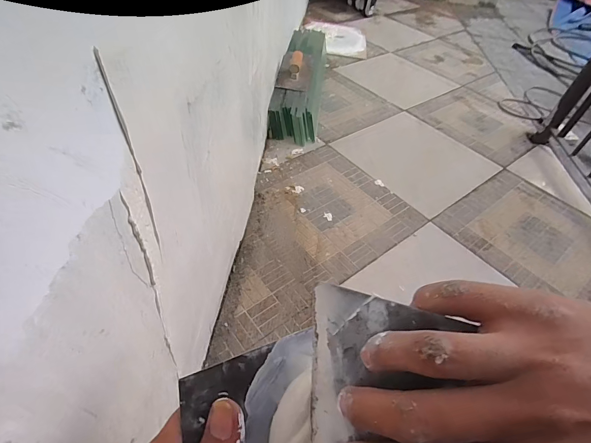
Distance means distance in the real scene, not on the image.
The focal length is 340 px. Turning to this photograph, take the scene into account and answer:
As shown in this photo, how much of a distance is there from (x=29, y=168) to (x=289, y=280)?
1.970ft

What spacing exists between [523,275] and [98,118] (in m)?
0.891

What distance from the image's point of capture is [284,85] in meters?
1.100

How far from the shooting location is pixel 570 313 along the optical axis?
0.143 m

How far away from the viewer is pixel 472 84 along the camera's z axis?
1.481m

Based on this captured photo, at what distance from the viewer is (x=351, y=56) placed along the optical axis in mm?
1559

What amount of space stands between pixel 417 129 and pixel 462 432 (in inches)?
45.43

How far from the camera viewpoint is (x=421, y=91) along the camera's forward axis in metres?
1.354

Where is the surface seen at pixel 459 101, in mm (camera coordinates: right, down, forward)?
(634, -467, 1350)

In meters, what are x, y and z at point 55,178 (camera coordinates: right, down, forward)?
(-0.121, -0.022, 0.168)

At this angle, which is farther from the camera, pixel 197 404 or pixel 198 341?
pixel 198 341

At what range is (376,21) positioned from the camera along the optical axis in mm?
1907

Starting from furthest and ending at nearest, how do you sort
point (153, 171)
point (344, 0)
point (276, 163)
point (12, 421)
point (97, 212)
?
1. point (344, 0)
2. point (276, 163)
3. point (153, 171)
4. point (97, 212)
5. point (12, 421)

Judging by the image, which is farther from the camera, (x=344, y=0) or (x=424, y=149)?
(x=344, y=0)

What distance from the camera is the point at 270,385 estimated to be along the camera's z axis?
7.71 inches

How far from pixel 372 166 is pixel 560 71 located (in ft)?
4.122

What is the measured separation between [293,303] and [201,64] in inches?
18.96

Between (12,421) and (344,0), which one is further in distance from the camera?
(344,0)

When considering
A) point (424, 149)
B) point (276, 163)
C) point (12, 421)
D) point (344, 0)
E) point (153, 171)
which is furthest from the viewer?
point (344, 0)

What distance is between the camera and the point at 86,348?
21.8 centimetres

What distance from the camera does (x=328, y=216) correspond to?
34.00 inches

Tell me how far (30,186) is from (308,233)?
68.8 centimetres

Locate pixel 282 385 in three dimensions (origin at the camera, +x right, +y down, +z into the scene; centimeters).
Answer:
(-0.8, 9.6, 19.8)
